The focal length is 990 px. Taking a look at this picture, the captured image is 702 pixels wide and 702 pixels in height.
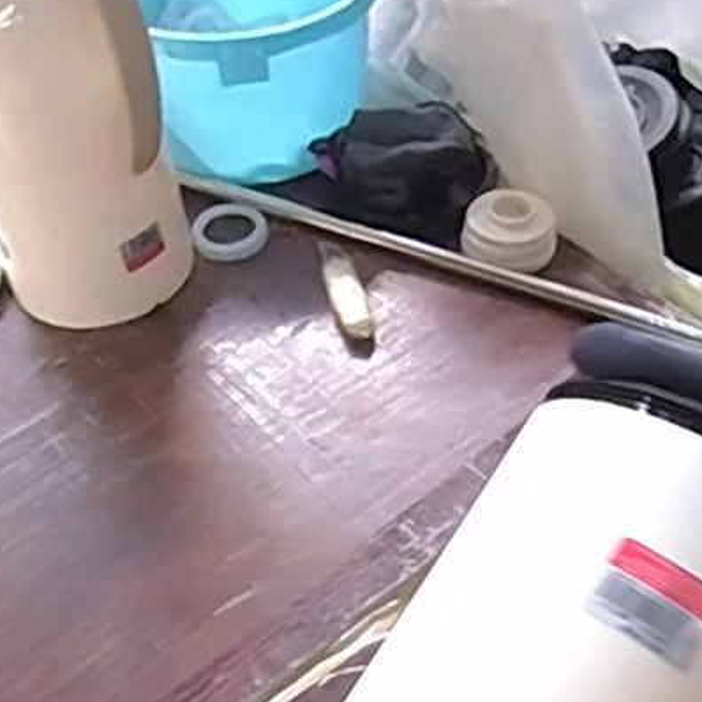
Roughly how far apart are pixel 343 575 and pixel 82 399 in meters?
0.23

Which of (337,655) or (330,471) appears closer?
(337,655)

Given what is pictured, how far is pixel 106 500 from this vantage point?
59.4 cm

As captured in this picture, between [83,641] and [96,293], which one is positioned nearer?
[83,641]

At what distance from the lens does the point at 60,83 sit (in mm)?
635

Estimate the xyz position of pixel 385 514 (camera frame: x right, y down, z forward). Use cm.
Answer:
(2.1, 9.7, 57.8)

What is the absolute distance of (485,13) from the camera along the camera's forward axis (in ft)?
2.30

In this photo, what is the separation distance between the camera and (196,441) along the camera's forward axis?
2.046ft

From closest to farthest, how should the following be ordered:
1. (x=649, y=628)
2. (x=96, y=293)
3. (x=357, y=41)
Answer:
(x=649, y=628) → (x=96, y=293) → (x=357, y=41)

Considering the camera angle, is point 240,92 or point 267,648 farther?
point 240,92

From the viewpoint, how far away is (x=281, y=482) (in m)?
0.60

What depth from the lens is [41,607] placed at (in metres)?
0.54

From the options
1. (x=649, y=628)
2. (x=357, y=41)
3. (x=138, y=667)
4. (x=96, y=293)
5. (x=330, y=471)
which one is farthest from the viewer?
(x=357, y=41)

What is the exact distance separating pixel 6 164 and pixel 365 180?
0.826 ft

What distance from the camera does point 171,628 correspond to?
0.53 m

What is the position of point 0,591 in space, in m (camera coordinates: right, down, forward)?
(-0.197, 0.136, 0.549)

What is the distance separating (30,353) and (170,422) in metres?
0.12

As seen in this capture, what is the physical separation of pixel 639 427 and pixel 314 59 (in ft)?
1.74

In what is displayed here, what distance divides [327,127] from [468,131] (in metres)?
0.11

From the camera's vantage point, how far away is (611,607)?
0.879 feet

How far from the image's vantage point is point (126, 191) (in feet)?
2.20

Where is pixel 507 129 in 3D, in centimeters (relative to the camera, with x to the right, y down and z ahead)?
(11.3, -15.4, 74.0)

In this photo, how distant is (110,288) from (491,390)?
26.7cm
